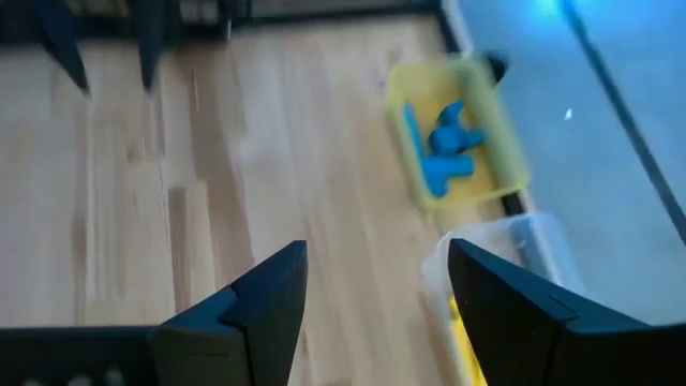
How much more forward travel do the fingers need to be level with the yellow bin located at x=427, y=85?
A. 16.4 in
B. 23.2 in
A.
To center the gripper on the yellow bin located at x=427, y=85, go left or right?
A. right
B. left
A.
